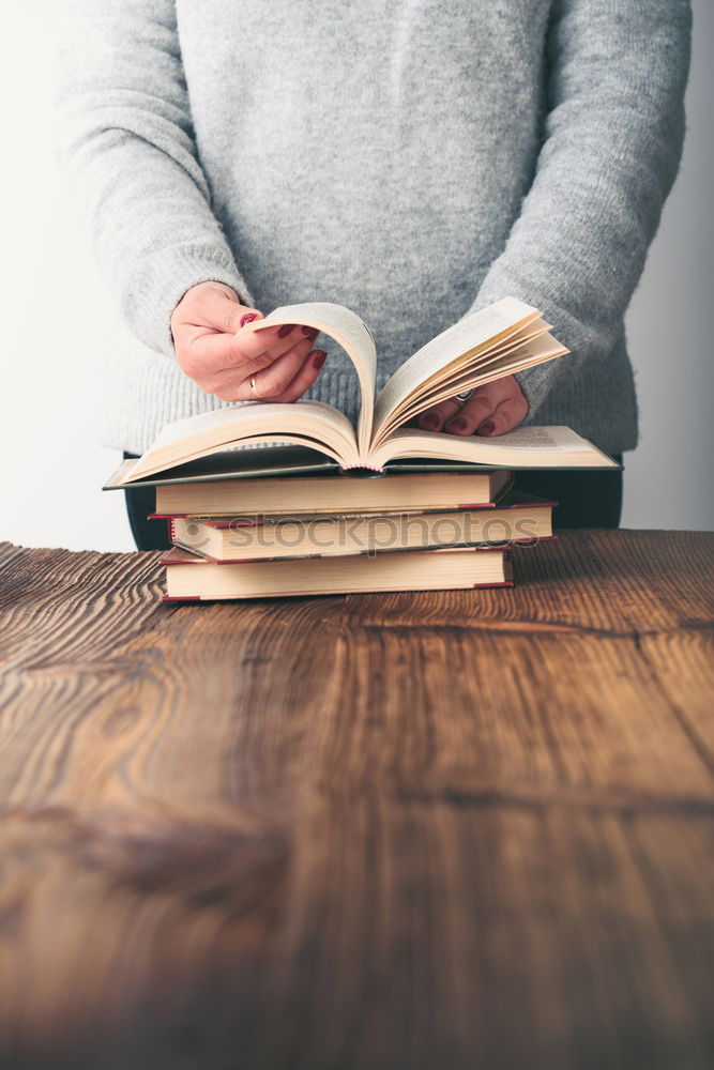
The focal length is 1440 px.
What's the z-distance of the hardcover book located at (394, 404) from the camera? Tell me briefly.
81.9 cm from the camera.

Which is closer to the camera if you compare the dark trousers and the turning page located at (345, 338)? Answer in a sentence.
The turning page is in front.

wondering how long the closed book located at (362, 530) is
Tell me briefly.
close to 21.9 cm

